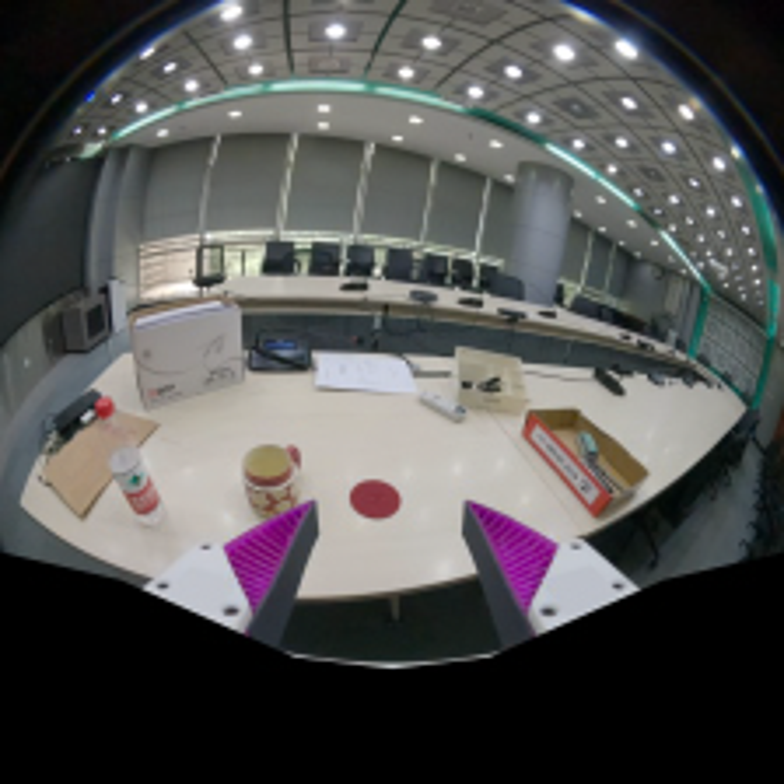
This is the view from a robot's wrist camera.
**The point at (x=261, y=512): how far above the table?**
Its height is 1.5 centimetres.

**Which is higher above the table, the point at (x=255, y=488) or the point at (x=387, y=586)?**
The point at (x=255, y=488) is higher.

